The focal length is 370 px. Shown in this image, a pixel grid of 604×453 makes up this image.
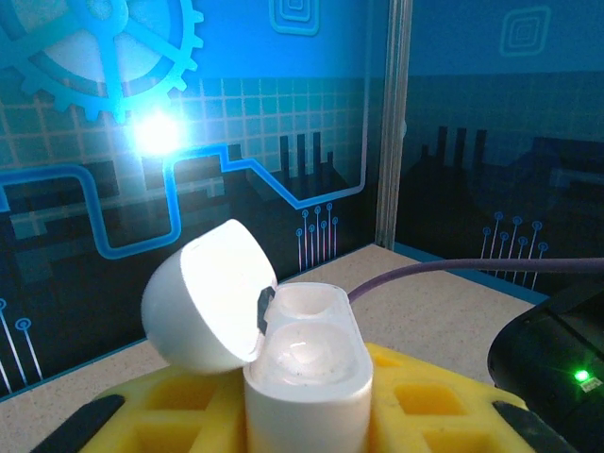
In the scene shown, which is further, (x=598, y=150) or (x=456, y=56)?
(x=456, y=56)

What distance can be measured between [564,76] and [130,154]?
0.72 metres

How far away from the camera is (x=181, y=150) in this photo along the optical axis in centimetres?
59.1

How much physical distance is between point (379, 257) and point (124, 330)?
0.56 meters

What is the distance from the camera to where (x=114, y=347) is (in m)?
0.60

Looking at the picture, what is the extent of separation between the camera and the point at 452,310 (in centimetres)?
66.9

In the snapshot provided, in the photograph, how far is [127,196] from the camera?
0.56 meters

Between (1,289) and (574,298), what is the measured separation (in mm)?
610

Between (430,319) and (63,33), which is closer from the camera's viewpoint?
(63,33)

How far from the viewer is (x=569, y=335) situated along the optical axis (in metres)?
0.16

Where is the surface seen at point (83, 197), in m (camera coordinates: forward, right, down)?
(0.515, -0.309, -0.040)

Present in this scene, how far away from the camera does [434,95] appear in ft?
2.63

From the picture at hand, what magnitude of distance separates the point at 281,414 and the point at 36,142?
549 millimetres

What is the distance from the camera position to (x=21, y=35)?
1.418 ft

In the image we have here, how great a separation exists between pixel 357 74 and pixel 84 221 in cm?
60.5

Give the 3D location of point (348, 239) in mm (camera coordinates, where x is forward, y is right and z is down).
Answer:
(920, 117, 33)

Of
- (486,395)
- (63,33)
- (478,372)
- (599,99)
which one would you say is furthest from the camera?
(599,99)

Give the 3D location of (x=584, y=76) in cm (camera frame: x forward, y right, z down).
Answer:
(60.0, 46.7, -24.6)

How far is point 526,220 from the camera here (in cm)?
72.3

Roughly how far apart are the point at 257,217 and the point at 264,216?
0.056ft

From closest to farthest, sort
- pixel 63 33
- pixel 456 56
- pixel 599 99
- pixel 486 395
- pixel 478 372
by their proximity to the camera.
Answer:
1. pixel 486 395
2. pixel 63 33
3. pixel 478 372
4. pixel 599 99
5. pixel 456 56

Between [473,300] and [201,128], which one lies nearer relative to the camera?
[201,128]

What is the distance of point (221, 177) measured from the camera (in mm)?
650
